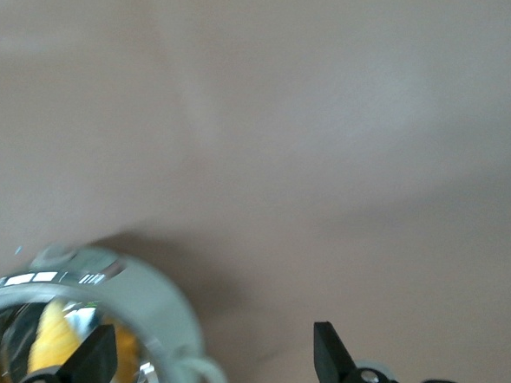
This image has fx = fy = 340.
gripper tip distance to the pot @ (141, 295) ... 17.3cm
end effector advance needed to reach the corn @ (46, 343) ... 12.5cm
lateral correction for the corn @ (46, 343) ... Left
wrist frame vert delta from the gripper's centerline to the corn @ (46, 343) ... Down by 7.8cm
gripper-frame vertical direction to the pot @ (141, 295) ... Down
